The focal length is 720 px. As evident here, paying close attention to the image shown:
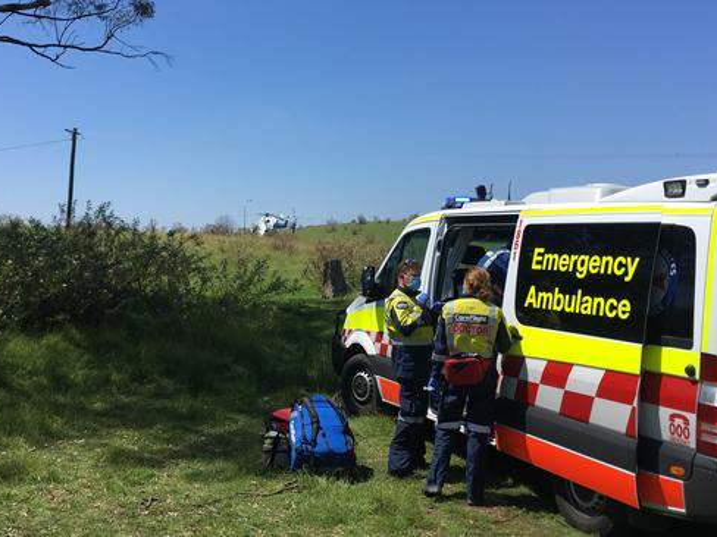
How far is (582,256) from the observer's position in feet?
15.4

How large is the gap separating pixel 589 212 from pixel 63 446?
16.8ft

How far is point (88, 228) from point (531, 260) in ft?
27.4

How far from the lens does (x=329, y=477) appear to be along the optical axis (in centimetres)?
577

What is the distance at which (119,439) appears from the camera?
7042 millimetres

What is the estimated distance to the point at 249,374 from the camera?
10.1 metres

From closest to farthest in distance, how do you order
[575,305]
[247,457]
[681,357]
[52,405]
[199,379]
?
[681,357]
[575,305]
[247,457]
[52,405]
[199,379]

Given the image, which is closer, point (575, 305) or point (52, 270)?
point (575, 305)

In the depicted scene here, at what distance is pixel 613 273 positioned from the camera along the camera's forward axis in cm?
444

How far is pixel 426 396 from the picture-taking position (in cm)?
620

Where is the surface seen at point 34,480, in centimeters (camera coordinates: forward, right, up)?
(568, -254, -167)

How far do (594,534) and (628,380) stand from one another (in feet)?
3.98

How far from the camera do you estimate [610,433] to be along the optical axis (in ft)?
14.0

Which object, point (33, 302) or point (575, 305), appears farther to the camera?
point (33, 302)

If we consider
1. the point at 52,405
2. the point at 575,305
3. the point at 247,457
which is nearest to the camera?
the point at 575,305

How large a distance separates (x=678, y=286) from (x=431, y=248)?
2.86 metres

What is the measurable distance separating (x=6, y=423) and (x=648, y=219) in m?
6.09

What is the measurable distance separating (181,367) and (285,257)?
1737 centimetres

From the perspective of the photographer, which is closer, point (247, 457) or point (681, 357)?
point (681, 357)

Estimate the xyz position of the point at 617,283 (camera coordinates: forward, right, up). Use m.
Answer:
(4.38, 1.58, -0.09)

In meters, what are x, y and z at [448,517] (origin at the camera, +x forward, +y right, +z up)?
(5.13, 0.64, -1.77)

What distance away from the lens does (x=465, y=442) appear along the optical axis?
6.81 meters

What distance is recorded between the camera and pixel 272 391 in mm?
9546
